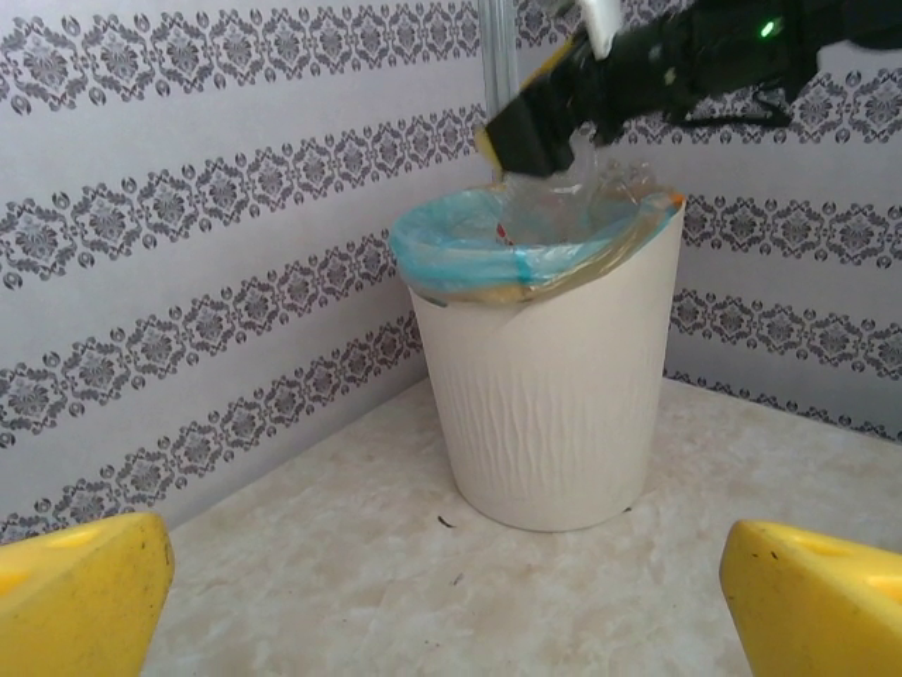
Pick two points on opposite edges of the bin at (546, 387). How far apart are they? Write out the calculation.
True size: about 22.0 cm
Edges: (438, 414), (663, 361)
Size in pixels = sqrt((663 - 438)^2 + (414 - 361)^2) = 231 px
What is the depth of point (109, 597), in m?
0.08
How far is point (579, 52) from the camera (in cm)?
34.9
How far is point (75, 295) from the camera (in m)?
0.52
